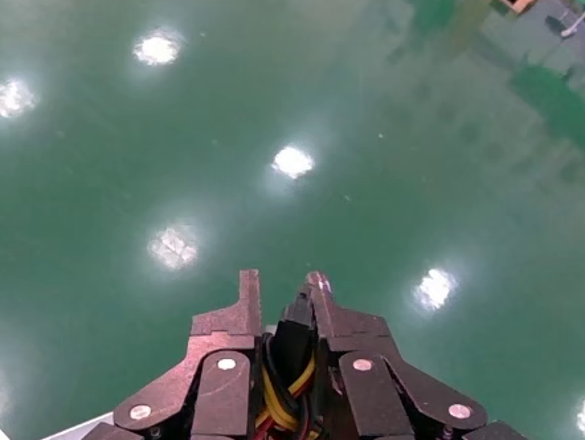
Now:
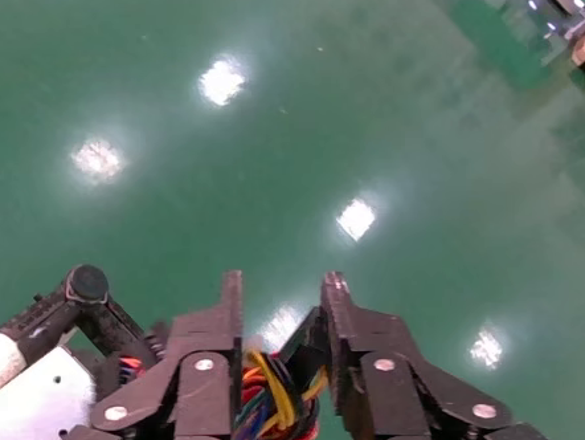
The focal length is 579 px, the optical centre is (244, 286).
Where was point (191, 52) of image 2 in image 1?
[255, 147]
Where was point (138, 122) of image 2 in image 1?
[210, 219]
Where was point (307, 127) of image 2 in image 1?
[373, 210]
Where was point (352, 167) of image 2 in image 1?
[421, 245]
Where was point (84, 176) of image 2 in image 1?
[160, 274]
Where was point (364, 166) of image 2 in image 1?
[433, 243]
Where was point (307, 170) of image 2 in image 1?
[375, 251]
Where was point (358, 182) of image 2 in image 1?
[427, 258]
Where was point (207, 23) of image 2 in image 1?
[271, 122]
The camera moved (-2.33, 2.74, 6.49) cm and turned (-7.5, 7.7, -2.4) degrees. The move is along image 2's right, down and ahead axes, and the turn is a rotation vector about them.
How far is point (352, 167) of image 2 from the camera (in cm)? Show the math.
Same point in image 1: (421, 245)
Lens distortion: small
Corrected for the turn = (421, 245) rotated by (7.5, -7.7, 2.4) degrees = (344, 176)
Disparity in y = 176 − 167 = 9 px, too small to triangulate
Depth by eye ≈ 246.6 cm
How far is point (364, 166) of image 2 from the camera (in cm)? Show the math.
Same point in image 1: (433, 243)
Lens distortion: small
Corrected for the turn = (433, 243) rotated by (7.5, -7.7, 2.4) degrees = (356, 175)
Disparity in y = 175 − 166 = 9 px, too small to triangulate
Depth by eye ≈ 251.0 cm
